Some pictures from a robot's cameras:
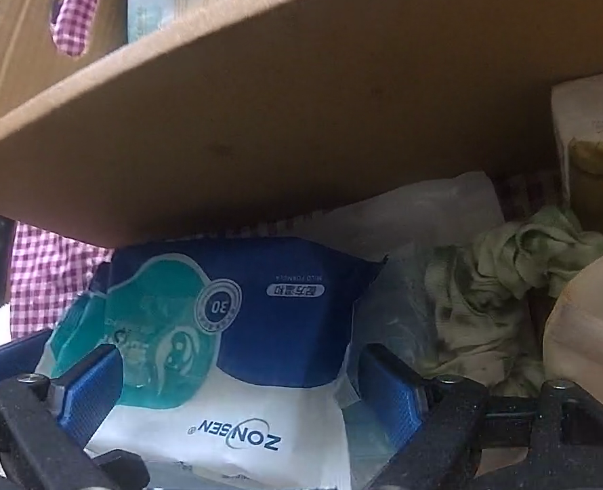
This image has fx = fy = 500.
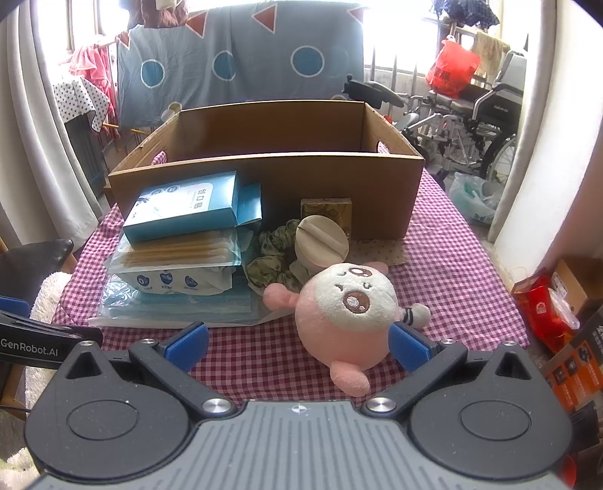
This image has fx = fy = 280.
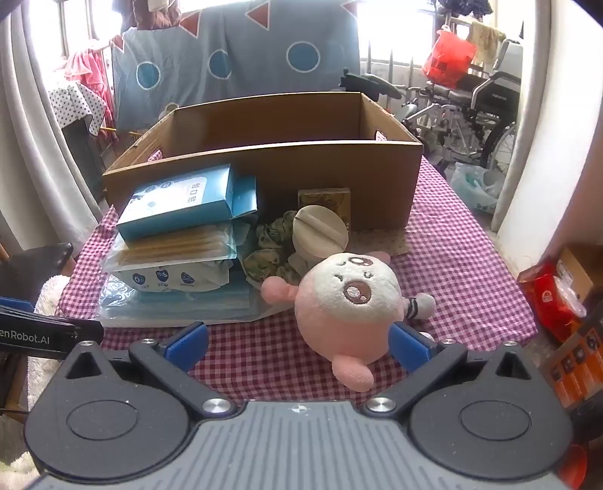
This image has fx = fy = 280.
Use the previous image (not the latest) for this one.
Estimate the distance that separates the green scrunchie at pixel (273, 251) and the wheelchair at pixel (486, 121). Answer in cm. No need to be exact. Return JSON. {"answer_cm": 121}
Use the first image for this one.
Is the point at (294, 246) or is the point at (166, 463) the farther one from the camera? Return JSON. {"answer": "point at (294, 246)"}
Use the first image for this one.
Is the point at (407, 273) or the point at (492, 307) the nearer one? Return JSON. {"answer": "point at (492, 307)"}
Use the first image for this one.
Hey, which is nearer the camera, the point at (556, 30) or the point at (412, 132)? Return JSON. {"answer": "point at (556, 30)"}
